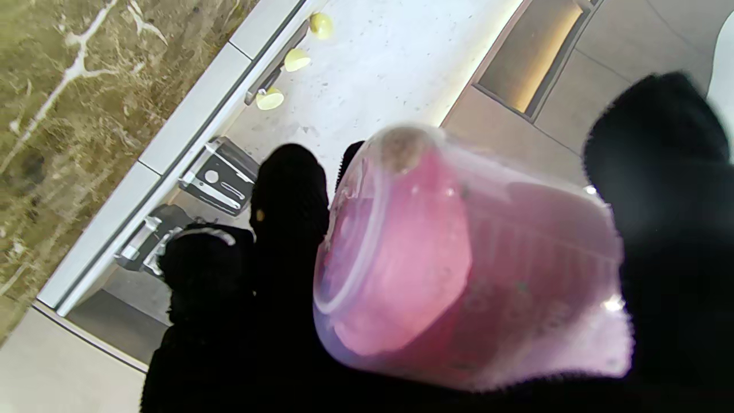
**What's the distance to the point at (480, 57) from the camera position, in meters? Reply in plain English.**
The camera is separated from the point at (480, 57) by 0.614 m.

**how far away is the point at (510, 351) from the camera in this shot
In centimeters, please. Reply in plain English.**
The point at (510, 351) is at a depth of 7.5 cm.

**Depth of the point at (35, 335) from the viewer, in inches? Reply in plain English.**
The point at (35, 335) is at a depth of 18.1 in.

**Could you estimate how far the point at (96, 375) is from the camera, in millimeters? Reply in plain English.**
From the lens, the point at (96, 375) is about 481 mm away.

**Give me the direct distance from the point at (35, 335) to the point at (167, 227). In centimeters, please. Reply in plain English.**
Measured point to point, the point at (35, 335) and the point at (167, 227) are 24.1 cm apart.

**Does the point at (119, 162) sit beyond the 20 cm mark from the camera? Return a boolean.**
True

